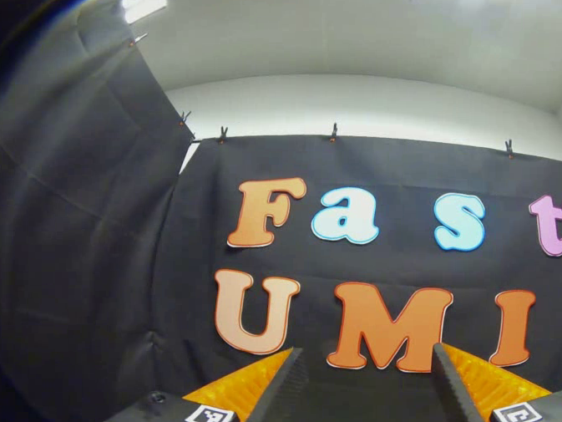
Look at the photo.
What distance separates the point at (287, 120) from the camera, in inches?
59.4 inches

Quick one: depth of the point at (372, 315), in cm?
59.7 centimetres

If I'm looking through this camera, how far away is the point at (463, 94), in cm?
130.0 centimetres

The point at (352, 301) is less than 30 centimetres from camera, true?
no

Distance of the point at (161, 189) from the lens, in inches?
38.7 inches

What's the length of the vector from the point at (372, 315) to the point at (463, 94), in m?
1.670 metres

